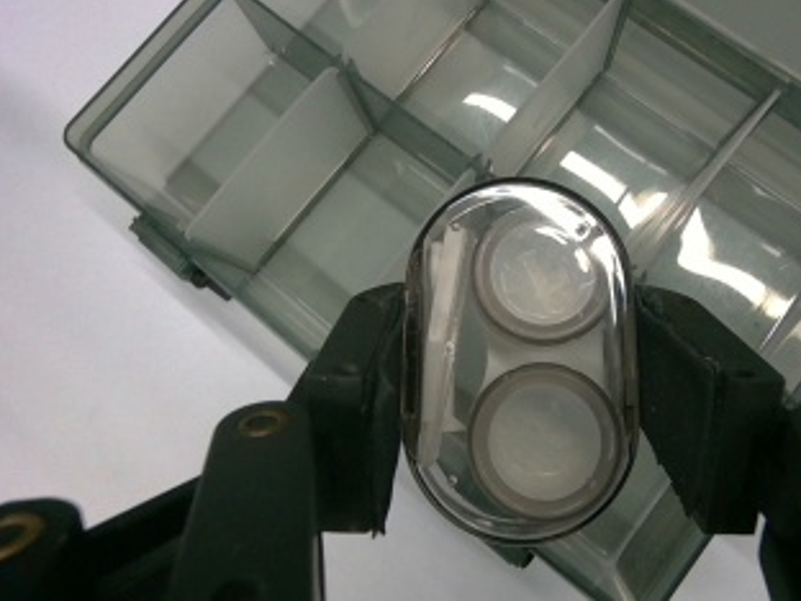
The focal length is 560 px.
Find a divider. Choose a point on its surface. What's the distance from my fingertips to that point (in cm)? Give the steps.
Where the fingertips would meet: at (515, 324), depth ≈ 11.2 cm
Divider: at (558, 93), depth ≈ 15.8 cm
Forward = object depth - fingertip depth = 15.8 - 11.2 = 4.6 cm
Right of the fingertips ≈ 1.6 cm
Down from the fingertips ≈ -6.3 cm
Distance = √(forward² + right² + down²) = √(4.6² + 1.6² + (-6.3)²) = 8.0 cm
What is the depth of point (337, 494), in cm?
6.7
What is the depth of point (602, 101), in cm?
18.4
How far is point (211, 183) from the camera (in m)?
0.191
